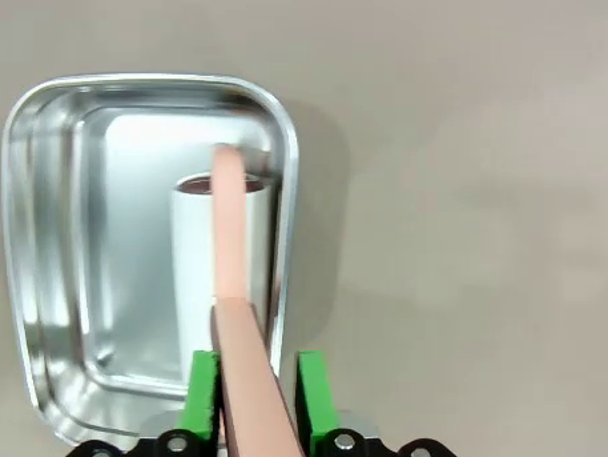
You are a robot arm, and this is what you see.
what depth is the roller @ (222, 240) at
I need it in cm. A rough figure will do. 19
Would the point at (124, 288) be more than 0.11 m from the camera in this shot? Yep.
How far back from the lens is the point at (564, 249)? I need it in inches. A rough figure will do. 10
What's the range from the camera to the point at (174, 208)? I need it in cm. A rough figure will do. 20
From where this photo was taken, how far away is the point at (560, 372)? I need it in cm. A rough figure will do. 27
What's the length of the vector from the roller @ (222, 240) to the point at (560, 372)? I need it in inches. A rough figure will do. 9
